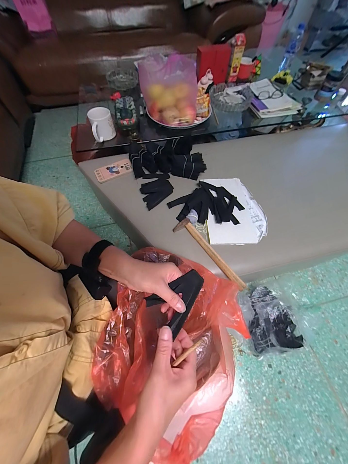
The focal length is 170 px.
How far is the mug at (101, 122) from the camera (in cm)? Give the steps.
Endpoints: (97, 106), (107, 140)
True size ~ 14.8 cm
Size in pixels = sqrt((107 - 97)**2 + (140 - 106)**2) = 35 px
Depth = focal length * true size / size in pixels = 170 * 14.8 / 35 = 71.9 cm
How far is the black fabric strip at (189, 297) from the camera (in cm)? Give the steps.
Endpoints: (147, 307), (195, 270)
True size ~ 10.6 cm
Size in pixels = sqrt((195 - 147)**2 + (307 - 270)**2) = 61 px
Depth = focal length * true size / size in pixels = 170 * 10.6 / 61 = 29.5 cm
